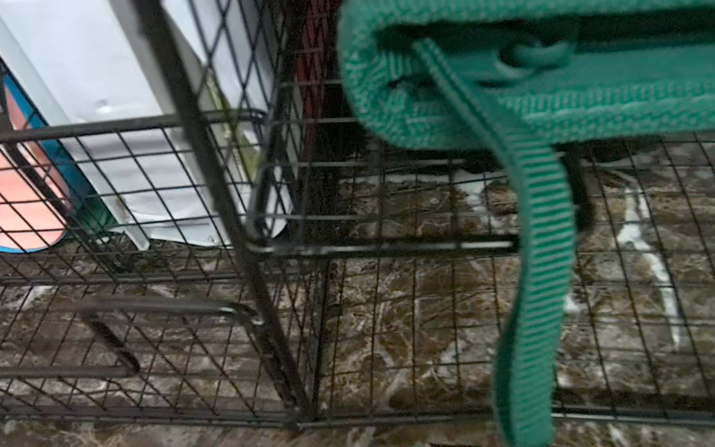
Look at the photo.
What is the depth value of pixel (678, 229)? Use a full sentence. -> Seen from the camera, pixel (678, 229) lies at a depth of 19 centimetres.
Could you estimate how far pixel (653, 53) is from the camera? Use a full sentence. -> The z-distance from the camera to pixel (653, 53) is 10 centimetres.
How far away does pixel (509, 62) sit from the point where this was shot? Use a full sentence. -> Pixel (509, 62) is at a depth of 9 centimetres.
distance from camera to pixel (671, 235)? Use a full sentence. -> Pixel (671, 235) sits 19 centimetres from the camera.
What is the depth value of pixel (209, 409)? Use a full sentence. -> The camera is separated from pixel (209, 409) by 16 centimetres.
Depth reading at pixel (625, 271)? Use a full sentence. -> Pixel (625, 271) lies at roughly 18 centimetres from the camera.
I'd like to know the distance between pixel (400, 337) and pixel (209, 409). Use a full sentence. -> Measured in 3D, the distance from pixel (400, 337) to pixel (209, 409) is 7 centimetres.
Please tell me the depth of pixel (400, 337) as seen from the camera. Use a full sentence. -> Relative to the camera, pixel (400, 337) sits at a depth of 17 centimetres.
